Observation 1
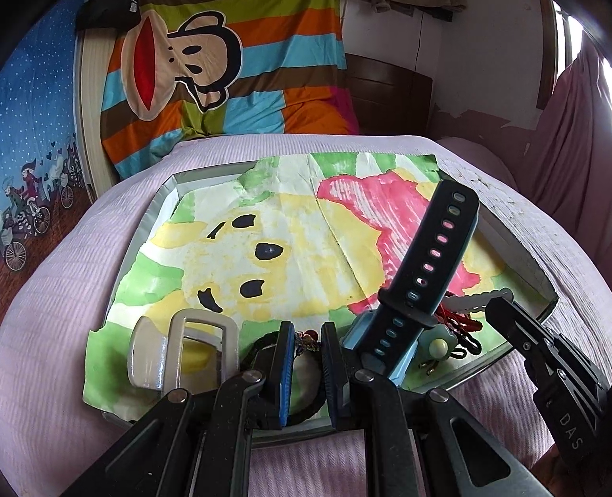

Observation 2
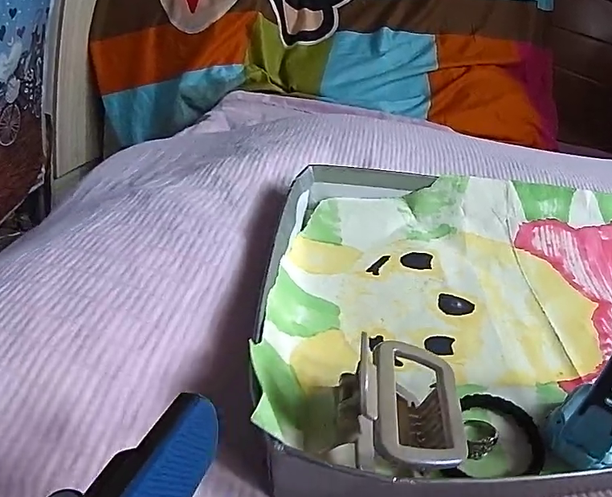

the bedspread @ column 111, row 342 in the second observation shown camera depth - 198 millimetres
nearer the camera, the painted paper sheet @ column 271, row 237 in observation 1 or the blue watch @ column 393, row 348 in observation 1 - the blue watch
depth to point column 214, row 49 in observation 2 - 1159 millimetres
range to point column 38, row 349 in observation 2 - 180 millimetres
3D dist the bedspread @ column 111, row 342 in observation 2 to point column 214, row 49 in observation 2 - 1109 millimetres
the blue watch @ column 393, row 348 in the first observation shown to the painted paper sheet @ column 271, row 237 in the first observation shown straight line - 148 millimetres
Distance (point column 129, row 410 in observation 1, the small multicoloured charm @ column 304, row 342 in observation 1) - 106 millimetres
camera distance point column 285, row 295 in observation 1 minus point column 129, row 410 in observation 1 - 92 millimetres
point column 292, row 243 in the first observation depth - 206 millimetres
